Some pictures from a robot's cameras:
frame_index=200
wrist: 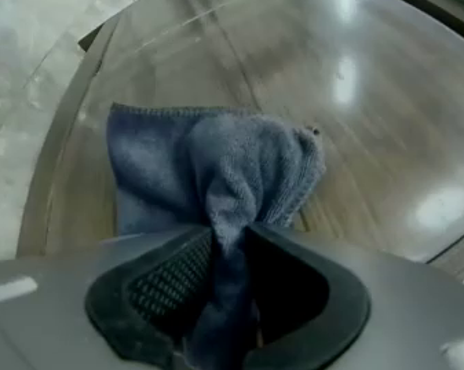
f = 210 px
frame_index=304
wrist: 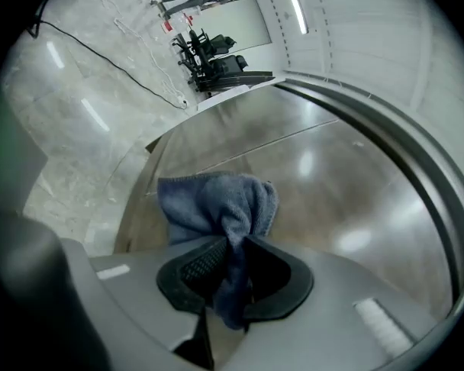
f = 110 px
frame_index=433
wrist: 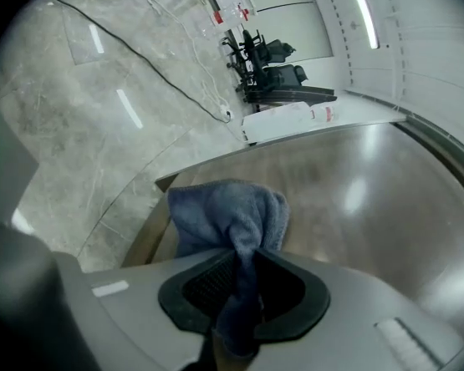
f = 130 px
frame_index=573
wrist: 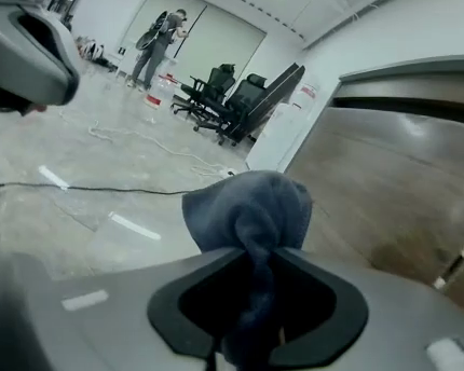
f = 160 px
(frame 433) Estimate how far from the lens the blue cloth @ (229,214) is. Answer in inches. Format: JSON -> {"estimate_in": 4.2}
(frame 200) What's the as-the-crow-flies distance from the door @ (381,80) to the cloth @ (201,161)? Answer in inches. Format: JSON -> {"estimate_in": 5.4}
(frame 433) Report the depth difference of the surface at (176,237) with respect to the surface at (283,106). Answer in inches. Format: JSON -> {"estimate_in": -46.1}
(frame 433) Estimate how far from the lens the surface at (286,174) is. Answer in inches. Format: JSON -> {"estimate_in": 6.3}
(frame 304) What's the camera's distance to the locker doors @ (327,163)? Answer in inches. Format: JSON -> {"estimate_in": 4.6}
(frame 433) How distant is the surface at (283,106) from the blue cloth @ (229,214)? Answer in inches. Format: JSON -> {"estimate_in": 67.5}
